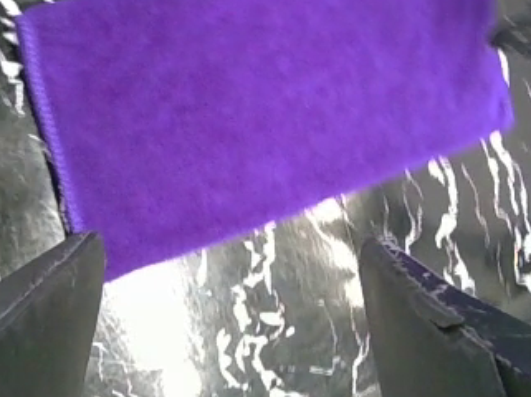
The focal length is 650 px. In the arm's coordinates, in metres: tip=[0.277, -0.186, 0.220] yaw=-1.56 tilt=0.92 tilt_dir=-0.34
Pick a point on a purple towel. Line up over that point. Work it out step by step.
Purple towel: pixel (224, 98)
Where the gripper would land: (76, 197)
Offset right in the image ≈ 0.080 m
Offset up in the image ≈ 0.054 m
Image right, in the arm's axes = (cos(yaw), sin(yaw)) = (cos(-1.56), sin(-1.56)) = (0.011, -1.000)
Image up, in the arm's axes = (-sin(yaw), cos(yaw)) = (1.000, 0.011)
Move = offset right × image right + offset up × image up = 0.080 × (0.011, -1.000) + 0.054 × (1.000, 0.011) = (0.055, -0.079) m
Target = tip + move = (0.277, -0.186) + (0.055, -0.079) = (0.332, -0.265) m
Distance to move = √(0.055² + (-0.079)²) = 0.096 m
Lined up to begin with (within 0.02 m)? 0.096 ≥ 0.02, so no
